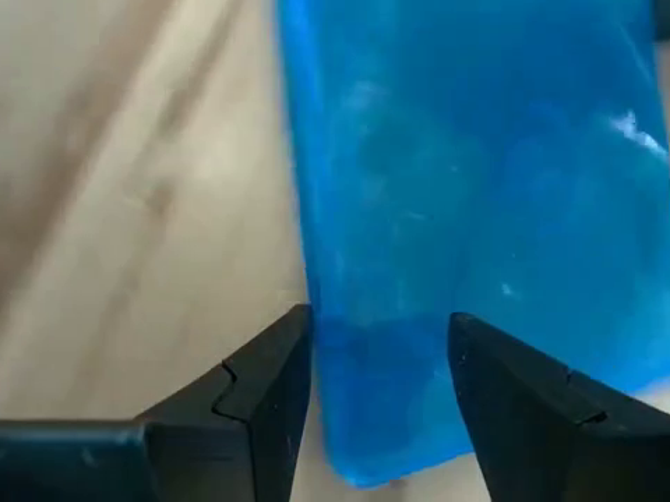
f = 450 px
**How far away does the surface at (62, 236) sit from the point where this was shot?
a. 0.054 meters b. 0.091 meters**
b

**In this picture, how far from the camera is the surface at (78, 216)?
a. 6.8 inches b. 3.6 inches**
b

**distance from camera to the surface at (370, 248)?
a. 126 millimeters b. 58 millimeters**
a

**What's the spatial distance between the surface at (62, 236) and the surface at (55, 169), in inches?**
0.5 inches

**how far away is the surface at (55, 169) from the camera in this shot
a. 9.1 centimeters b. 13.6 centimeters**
a

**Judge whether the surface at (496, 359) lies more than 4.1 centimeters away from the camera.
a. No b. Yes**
b

